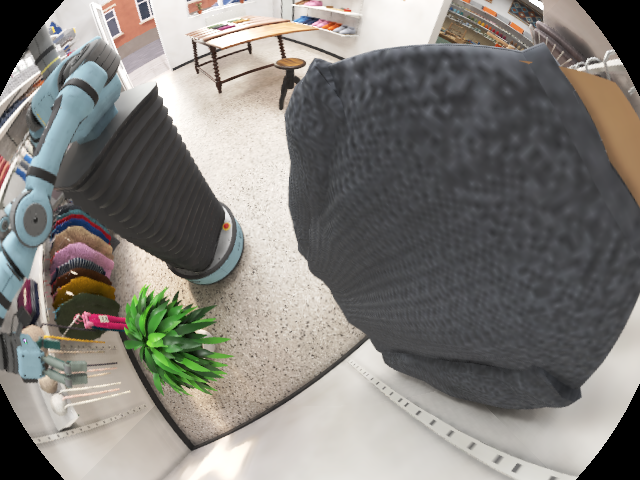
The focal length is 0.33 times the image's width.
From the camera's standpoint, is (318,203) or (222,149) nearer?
(318,203)

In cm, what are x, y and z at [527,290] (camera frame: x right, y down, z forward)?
(13.3, 3.2, 8.6)

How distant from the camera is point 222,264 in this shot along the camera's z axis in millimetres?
1013

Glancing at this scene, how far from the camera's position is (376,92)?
0.366 feet

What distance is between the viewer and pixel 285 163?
5.149 ft

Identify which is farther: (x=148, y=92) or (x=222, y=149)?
(x=222, y=149)

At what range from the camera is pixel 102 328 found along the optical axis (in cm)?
53.5

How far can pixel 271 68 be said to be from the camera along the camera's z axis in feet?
7.430

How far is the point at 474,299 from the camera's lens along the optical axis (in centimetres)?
13.6

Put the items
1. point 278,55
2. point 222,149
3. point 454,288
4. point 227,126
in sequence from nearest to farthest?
1. point 454,288
2. point 222,149
3. point 227,126
4. point 278,55

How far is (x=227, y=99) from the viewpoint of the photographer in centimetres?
191.2

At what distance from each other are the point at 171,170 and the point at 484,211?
0.799m

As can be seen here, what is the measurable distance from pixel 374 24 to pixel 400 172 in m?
3.232

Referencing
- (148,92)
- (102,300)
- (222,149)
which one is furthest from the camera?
(222,149)

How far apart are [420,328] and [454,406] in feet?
0.759

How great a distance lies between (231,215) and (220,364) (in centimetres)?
78.2

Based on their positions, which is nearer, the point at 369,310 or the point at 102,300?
the point at 369,310

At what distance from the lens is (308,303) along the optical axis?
1.202m

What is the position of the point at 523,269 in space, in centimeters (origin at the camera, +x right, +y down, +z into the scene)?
(12.6, 1.8, 8.6)

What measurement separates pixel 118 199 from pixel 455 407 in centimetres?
89.6

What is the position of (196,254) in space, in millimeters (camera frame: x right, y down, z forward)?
(-557, 65, 840)

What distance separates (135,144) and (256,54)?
3.680 metres

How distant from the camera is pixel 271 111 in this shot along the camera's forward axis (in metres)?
1.828
